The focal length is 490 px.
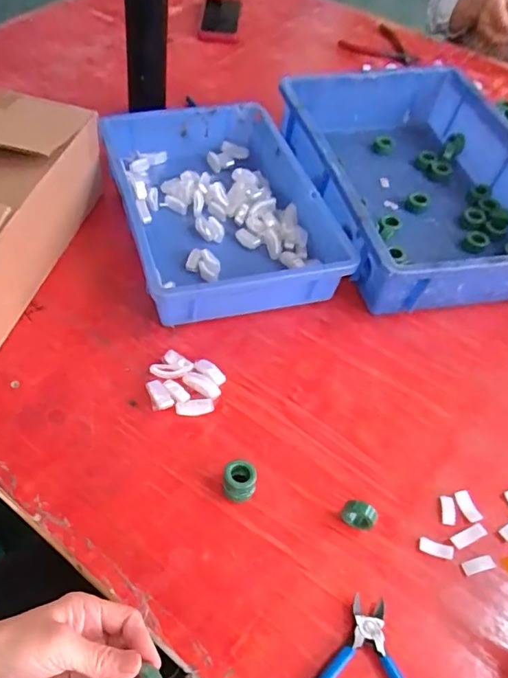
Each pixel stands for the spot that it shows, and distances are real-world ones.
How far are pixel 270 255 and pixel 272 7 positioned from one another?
0.852 meters

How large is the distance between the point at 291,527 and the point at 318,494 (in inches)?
1.86

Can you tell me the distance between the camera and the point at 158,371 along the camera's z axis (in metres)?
0.530

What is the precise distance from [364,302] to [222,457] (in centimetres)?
28.6

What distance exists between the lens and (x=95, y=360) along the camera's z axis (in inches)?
21.73

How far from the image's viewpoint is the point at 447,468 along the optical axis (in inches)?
20.61

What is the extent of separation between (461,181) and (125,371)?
599mm

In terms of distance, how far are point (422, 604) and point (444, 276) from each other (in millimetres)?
365

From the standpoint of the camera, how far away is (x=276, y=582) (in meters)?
0.405

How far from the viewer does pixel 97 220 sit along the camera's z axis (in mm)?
719

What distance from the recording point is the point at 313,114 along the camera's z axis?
37.05 inches

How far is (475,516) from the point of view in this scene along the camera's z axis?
19.03 inches

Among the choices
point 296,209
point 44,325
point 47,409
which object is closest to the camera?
point 47,409

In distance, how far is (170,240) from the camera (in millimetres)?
719

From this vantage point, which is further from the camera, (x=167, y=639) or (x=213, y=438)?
(x=213, y=438)

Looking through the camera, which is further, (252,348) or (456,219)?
(456,219)

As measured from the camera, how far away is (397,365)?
0.623 metres

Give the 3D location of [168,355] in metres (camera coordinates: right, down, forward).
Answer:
(-0.100, 0.028, 0.540)

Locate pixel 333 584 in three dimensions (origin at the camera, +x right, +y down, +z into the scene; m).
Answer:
(0.070, 0.225, 0.412)

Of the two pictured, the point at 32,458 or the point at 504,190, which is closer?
the point at 32,458

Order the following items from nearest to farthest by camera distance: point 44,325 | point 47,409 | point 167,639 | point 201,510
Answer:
point 167,639 < point 201,510 < point 47,409 < point 44,325

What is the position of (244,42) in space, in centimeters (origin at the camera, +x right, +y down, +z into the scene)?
(-4.7, -52.5, 113.0)

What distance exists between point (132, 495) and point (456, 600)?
31.1 cm
